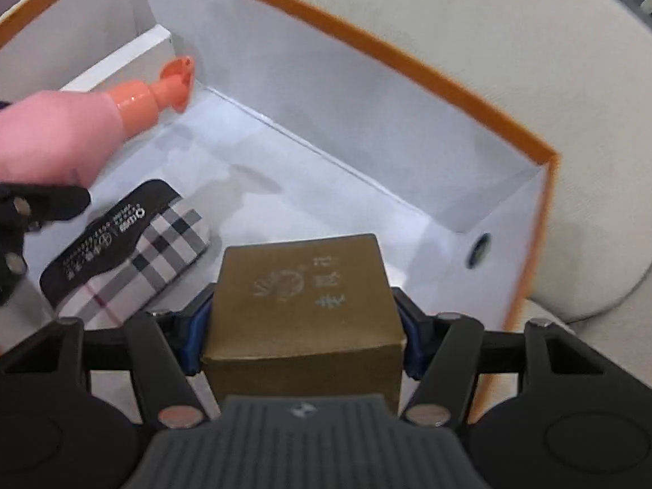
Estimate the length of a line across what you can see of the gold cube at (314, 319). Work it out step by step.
Real size: about 5.1 cm
Endpoints: (210, 316), (401, 323)
Size in the image = sqrt((401 - 210)^2 + (323 - 316)^2) = 191 px
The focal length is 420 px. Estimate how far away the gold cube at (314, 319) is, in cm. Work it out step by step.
Distance = focal length * real size / size in the image = 420 * 5.1 / 191 = 11.2 cm
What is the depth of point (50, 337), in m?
0.08
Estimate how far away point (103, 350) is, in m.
0.08
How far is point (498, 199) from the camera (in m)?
0.23
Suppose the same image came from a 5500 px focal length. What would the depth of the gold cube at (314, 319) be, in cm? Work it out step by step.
Distance = focal length * real size / size in the image = 5500 * 5.1 / 191 = 146.9 cm
